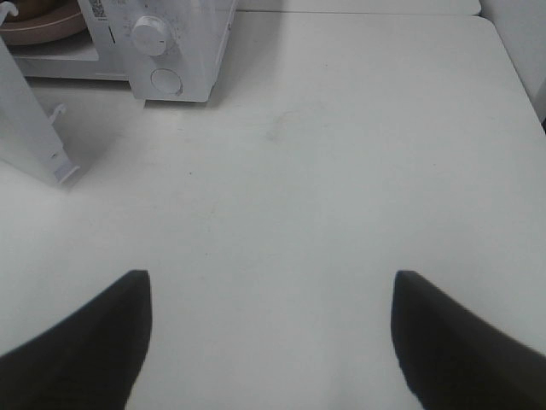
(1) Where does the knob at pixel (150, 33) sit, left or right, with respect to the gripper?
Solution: left
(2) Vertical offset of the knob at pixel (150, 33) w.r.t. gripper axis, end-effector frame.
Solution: 6.4 centimeters up
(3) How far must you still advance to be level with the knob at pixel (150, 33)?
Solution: 36.0 centimeters
